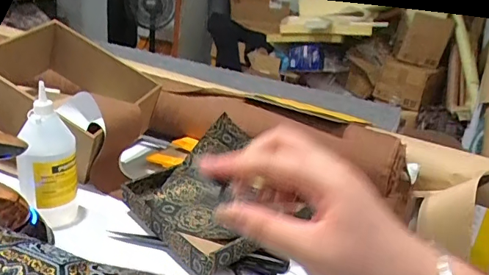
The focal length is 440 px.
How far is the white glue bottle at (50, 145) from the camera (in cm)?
60.9
